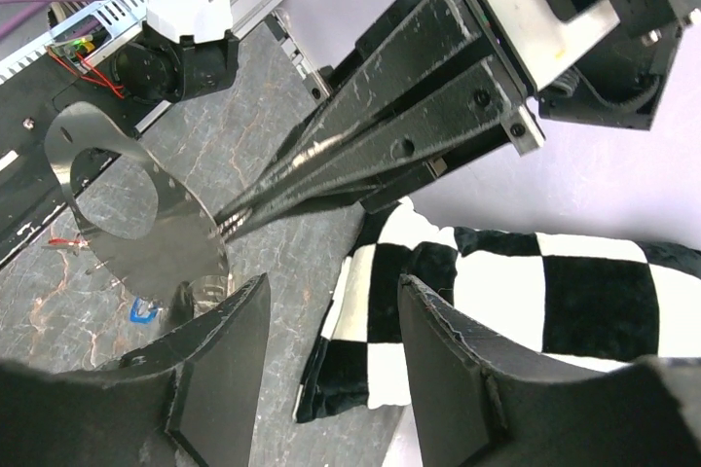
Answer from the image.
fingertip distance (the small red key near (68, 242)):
0.39 meters.
